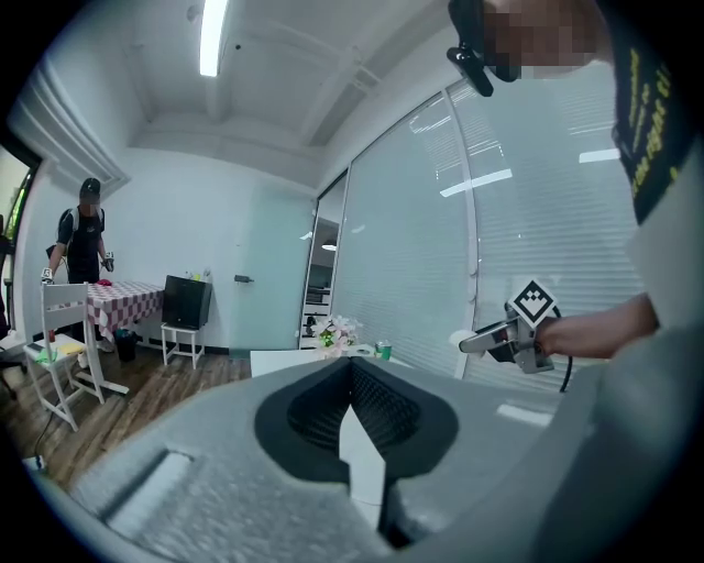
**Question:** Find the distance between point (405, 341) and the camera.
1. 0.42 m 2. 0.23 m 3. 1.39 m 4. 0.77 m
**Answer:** 4. 0.77 m

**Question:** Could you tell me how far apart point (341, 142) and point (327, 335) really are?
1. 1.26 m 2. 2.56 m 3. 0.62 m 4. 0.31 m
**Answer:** 2. 2.56 m

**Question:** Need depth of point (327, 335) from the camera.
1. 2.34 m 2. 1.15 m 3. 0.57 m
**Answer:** 3. 0.57 m

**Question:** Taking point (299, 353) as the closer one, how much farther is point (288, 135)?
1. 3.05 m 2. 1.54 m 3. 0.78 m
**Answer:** 2. 1.54 m

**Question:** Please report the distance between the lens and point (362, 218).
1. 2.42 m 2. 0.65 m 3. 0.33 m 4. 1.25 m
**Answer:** 4. 1.25 m

